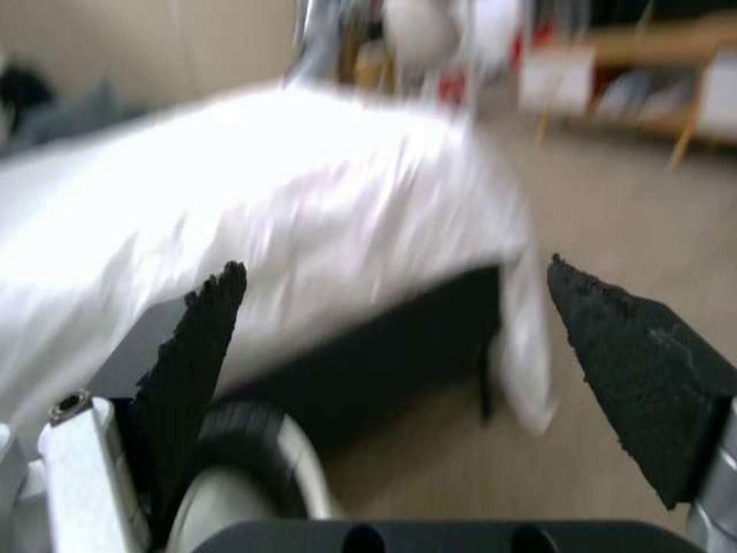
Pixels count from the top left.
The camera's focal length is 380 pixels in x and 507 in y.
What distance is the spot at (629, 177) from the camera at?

about 165.3cm

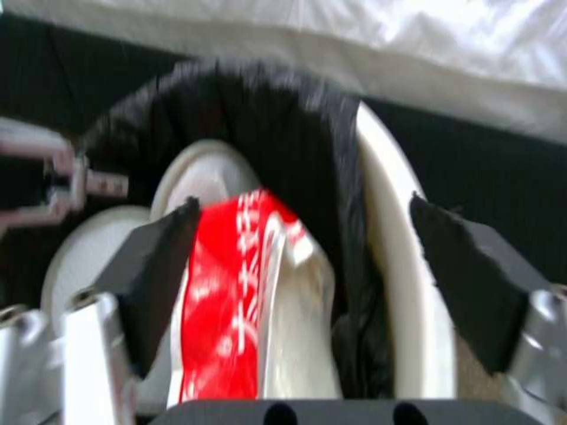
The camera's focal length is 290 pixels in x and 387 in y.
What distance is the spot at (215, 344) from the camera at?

about 16.5cm

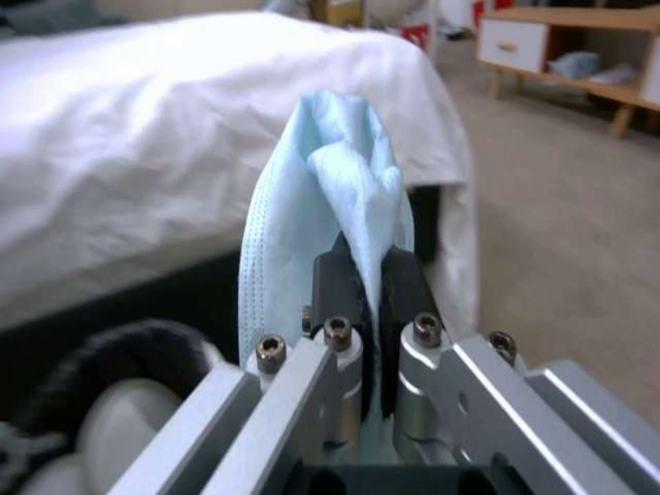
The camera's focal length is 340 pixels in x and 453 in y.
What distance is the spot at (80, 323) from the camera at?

about 52.5cm

